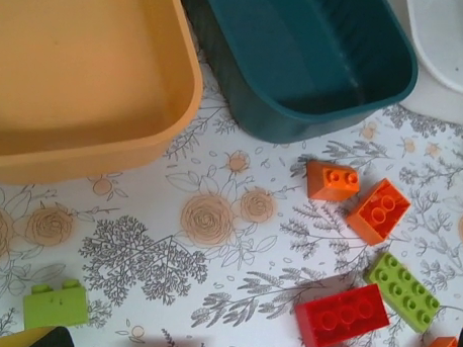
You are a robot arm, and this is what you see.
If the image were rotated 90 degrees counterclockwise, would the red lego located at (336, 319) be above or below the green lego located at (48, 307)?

above

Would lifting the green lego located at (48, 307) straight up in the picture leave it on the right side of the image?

no

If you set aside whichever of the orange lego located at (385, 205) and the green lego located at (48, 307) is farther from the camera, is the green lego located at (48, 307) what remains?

yes

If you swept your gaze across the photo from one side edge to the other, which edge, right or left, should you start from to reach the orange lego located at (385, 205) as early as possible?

right

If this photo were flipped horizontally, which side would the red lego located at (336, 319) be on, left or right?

left

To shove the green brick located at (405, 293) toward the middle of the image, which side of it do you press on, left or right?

right

